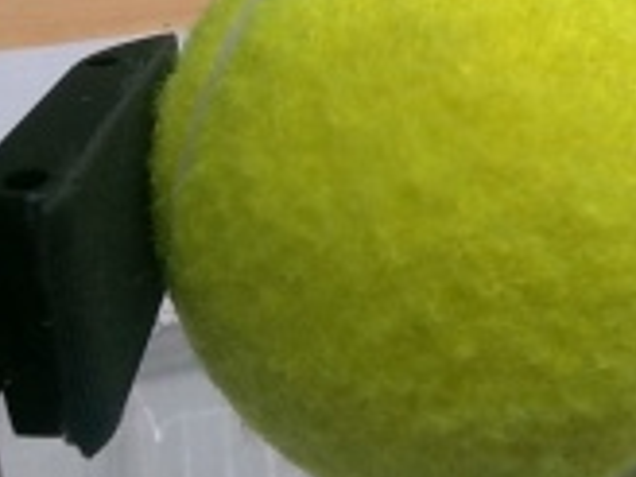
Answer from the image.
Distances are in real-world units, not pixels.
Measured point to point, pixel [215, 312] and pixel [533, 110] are 3.9 centimeters apart.
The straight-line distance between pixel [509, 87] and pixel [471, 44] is 0.5 centimeters.
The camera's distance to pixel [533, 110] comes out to 7.1 centimeters.
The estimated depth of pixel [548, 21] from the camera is 7.2 centimeters.
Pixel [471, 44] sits 7.2 centimeters from the camera.
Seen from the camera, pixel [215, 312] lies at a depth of 8.9 centimeters.
